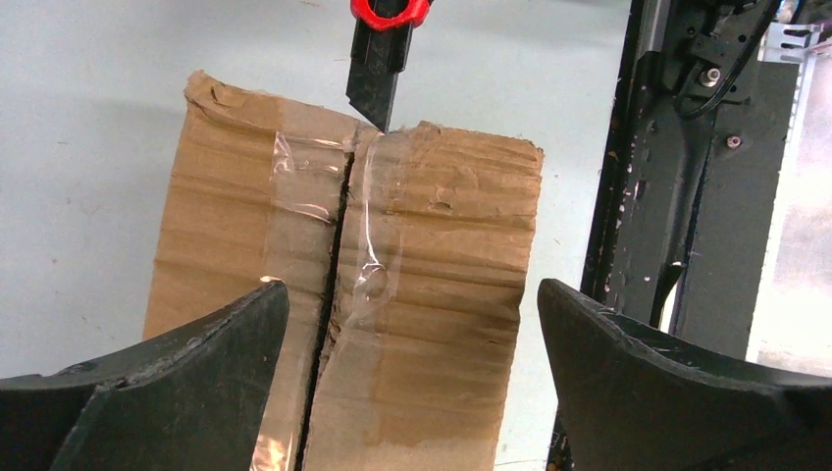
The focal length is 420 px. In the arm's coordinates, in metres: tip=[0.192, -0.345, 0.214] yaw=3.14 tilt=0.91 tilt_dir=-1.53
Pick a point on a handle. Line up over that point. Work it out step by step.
Handle: at (399, 20)
Going straight down, the gripper lands at: (412, 286)
Error right in the picture ≈ -0.004 m
Error up in the picture ≈ 0.092 m
Picture right, in the arm's axes = (cos(yaw), sin(yaw)) = (cos(3.14), sin(3.14)) = (-1.000, 0.002)
Picture up, in the arm's axes = (-sin(yaw), cos(yaw)) = (-0.002, -1.000)
Move = error right * picture right + error up * picture up = -0.004 * (-1.000, 0.002) + 0.092 * (-0.002, -1.000) = (0.004, -0.092) m
Target = tip + move = (0.192, -0.345) + (0.004, -0.092) = (0.196, -0.437) m
Distance to move = sqrt(0.004^2 + (-0.092)^2) = 0.092 m
Lined up before moving (within 0.02 m)? 0.092 >= 0.02, so no
